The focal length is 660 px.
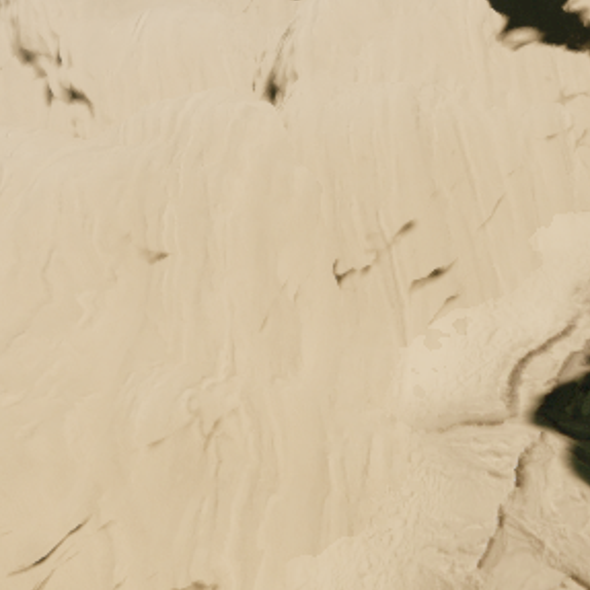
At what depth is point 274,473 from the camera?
26.0 m

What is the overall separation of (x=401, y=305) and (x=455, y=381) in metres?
4.11

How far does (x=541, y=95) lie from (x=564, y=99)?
4.17 ft

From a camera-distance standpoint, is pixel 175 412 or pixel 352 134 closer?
pixel 175 412

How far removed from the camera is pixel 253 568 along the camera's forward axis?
79.1 ft

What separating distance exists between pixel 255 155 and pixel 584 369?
15683 mm

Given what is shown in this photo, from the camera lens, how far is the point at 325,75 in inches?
1395

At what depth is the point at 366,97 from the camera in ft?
106

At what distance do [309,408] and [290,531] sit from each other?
13.8 ft

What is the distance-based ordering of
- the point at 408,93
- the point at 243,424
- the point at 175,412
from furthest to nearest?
the point at 408,93, the point at 243,424, the point at 175,412

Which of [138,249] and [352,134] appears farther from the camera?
[352,134]

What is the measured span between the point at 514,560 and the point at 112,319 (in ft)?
51.7

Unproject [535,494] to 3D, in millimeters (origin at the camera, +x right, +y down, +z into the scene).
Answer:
(7668, 6086, 24203)

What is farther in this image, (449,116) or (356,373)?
(449,116)

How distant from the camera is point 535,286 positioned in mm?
33007

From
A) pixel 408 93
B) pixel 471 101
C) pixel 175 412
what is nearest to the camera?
pixel 175 412

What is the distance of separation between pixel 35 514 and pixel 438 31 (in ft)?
110

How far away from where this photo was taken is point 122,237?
27.8 m

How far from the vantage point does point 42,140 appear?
35208mm

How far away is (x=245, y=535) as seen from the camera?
79.0ft

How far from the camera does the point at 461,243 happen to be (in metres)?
31.9

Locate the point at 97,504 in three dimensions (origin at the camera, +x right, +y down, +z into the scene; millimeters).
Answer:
(-6315, 6339, 22127)

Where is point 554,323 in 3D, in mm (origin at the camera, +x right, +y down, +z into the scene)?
(11210, 881, 31022)
